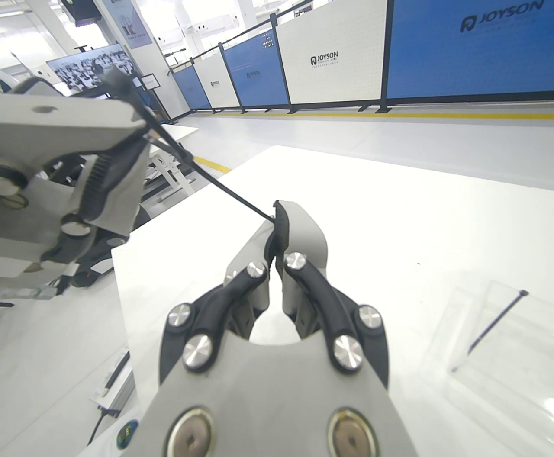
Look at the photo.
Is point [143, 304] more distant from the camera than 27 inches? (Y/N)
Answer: N
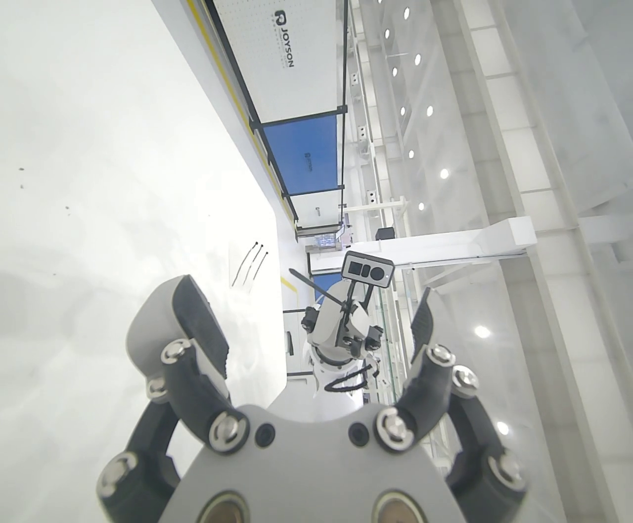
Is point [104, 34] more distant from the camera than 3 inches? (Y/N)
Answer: Y
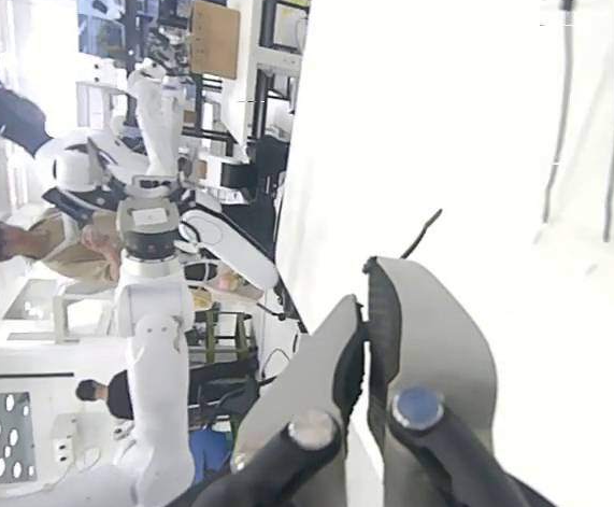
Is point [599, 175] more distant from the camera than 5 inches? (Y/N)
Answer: Y
